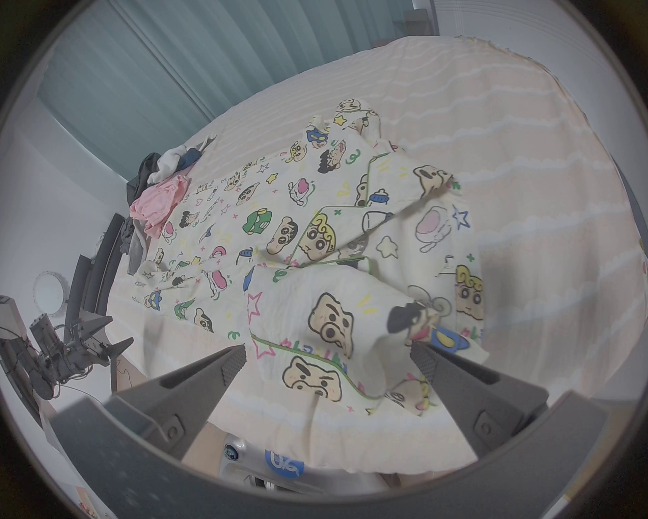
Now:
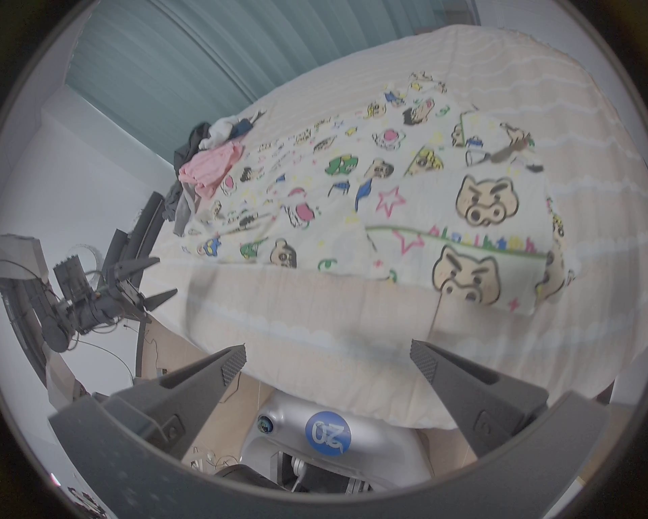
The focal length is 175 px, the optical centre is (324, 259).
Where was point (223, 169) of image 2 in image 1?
[168, 207]
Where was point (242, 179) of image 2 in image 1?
[181, 225]
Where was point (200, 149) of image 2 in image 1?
[149, 184]
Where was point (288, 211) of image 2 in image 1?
[207, 276]
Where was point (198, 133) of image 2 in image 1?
[147, 166]
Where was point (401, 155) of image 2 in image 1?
[306, 214]
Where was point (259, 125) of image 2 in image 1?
[206, 155]
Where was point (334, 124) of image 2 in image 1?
[260, 167]
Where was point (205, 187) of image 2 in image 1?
[153, 226]
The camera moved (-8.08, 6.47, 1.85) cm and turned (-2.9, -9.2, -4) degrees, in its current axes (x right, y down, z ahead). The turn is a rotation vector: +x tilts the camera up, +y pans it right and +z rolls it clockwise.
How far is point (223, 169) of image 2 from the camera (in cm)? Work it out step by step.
In image 1: (168, 207)
Lens distortion: too large to triangulate
Depth by eye: about 45.1 cm
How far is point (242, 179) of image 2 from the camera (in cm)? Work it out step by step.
In image 1: (181, 225)
Lens distortion: too large to triangulate
Depth by eye: about 36.1 cm
